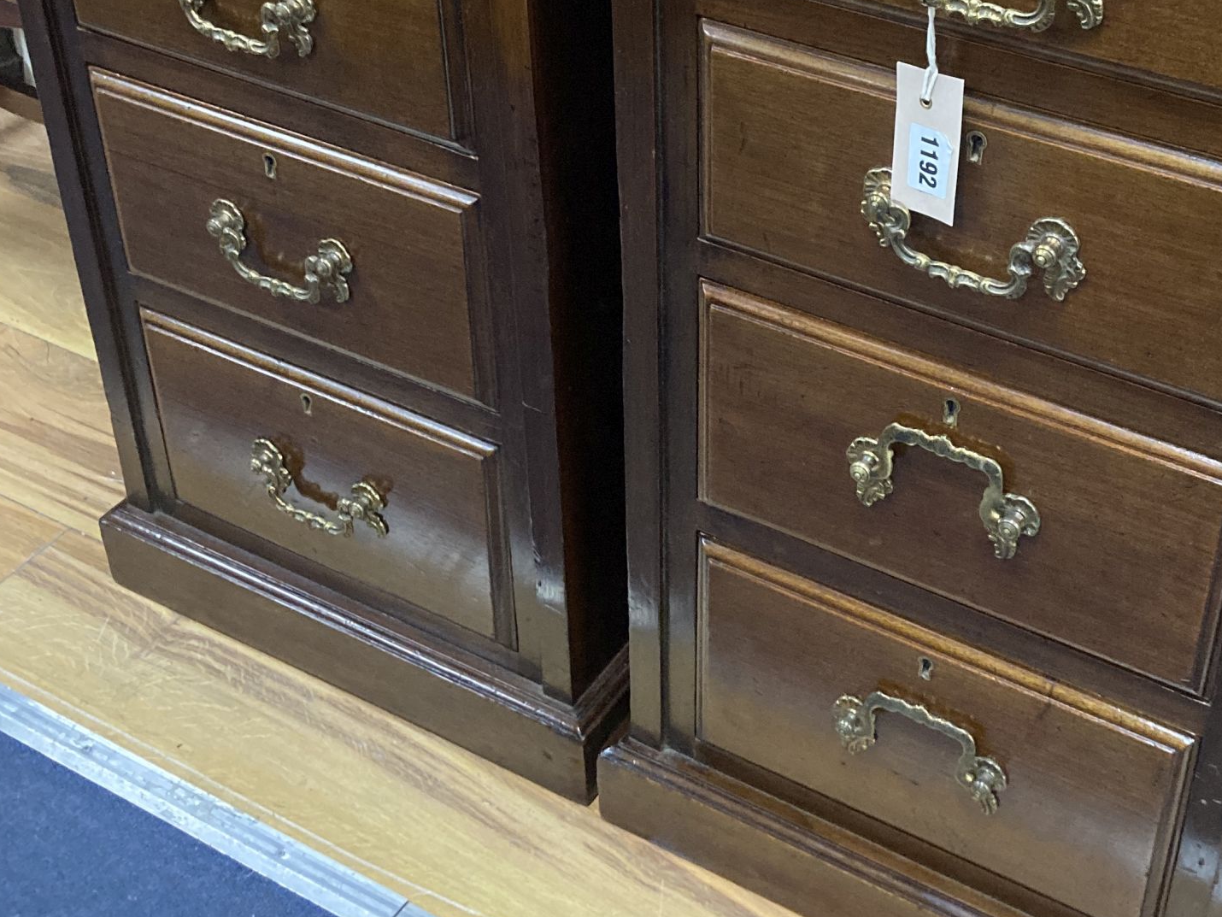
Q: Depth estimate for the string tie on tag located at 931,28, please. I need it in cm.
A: 127.9 cm
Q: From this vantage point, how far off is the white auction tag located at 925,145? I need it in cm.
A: 131.6 cm
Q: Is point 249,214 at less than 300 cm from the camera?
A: yes
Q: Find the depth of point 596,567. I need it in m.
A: 1.690 m
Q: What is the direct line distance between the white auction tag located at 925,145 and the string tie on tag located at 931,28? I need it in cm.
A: 6.6 cm
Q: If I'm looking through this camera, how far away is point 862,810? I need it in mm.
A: 1607 mm
